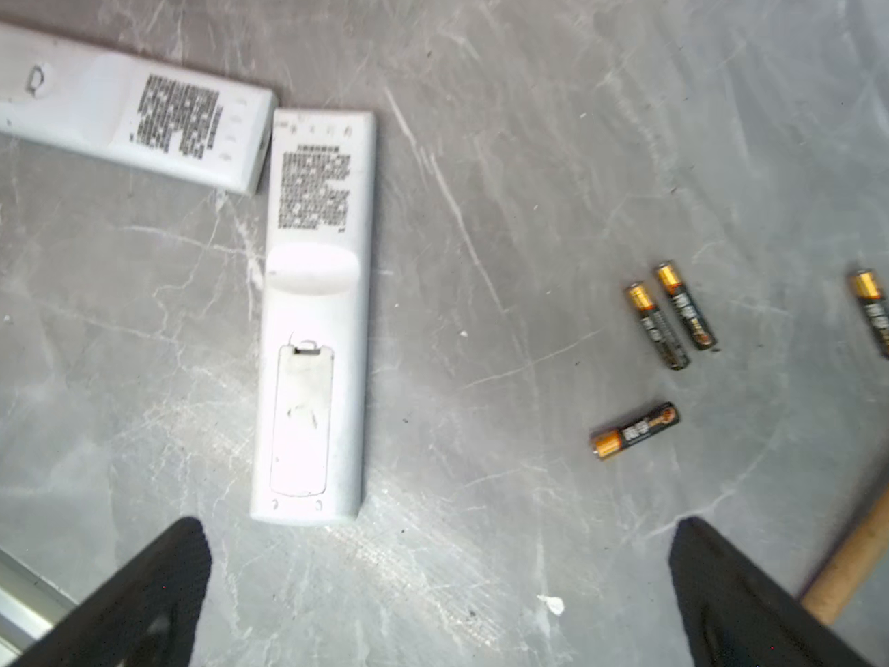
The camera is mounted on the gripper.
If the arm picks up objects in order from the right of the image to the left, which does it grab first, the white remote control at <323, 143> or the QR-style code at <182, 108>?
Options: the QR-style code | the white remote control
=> the white remote control
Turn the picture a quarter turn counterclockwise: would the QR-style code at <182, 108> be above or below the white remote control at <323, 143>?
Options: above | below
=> below
